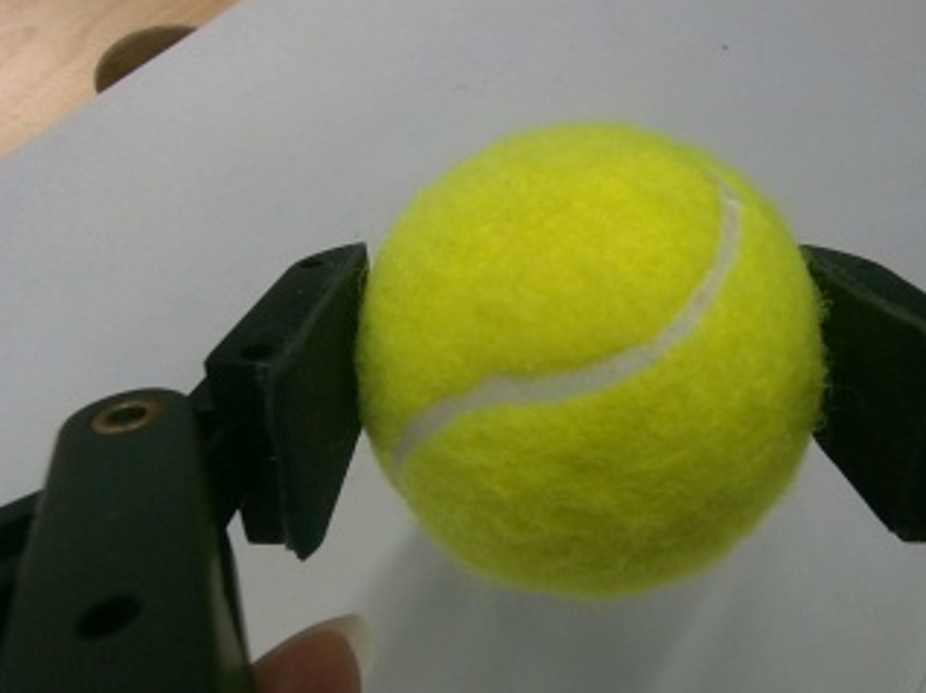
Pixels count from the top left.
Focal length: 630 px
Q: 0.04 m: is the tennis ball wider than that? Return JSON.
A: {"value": true}
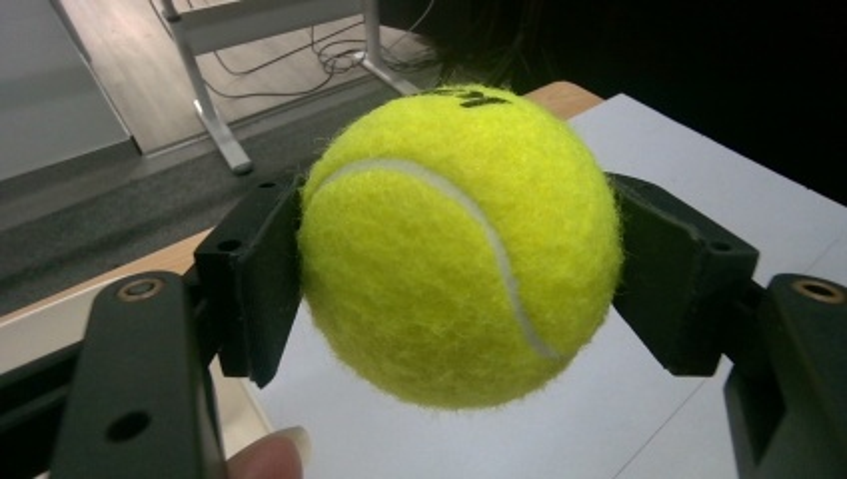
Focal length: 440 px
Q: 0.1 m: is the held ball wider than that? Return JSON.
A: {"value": false}
